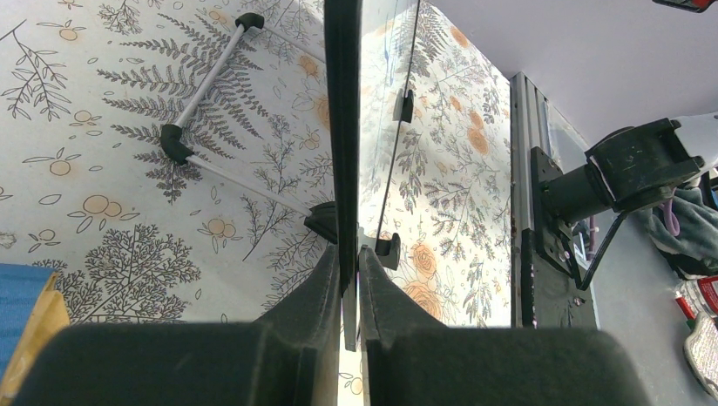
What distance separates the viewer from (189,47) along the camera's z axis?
0.879 ft

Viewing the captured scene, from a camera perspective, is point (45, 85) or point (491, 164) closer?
point (45, 85)

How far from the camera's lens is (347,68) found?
0.256 ft

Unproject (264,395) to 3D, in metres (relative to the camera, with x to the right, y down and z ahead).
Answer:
(-0.008, 0.016, 0.031)

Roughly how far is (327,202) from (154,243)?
4.76 inches

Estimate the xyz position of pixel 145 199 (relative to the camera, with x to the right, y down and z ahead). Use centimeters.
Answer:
(-11.8, -0.2, 20.4)

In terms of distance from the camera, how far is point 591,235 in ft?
1.783

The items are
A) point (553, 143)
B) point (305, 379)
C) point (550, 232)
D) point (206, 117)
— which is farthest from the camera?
point (553, 143)

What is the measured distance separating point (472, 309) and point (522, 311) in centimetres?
8.0

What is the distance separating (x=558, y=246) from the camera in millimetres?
458

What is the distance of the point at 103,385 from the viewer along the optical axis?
0.030 metres

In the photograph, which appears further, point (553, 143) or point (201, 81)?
point (553, 143)

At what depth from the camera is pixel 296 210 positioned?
262 millimetres

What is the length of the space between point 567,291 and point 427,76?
0.310 meters

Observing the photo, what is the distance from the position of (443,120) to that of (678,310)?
600mm

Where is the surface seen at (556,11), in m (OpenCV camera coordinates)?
(0.323, -0.313, 0.611)

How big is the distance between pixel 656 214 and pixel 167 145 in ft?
2.841

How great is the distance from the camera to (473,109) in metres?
0.518

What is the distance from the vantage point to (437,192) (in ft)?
1.232

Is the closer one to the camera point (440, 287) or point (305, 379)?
point (305, 379)

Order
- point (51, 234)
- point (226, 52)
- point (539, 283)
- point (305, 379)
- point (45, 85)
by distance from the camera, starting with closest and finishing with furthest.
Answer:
1. point (305, 379)
2. point (51, 234)
3. point (45, 85)
4. point (226, 52)
5. point (539, 283)

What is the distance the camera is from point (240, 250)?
22.4 centimetres

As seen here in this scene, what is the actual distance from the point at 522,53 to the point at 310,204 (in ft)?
1.908
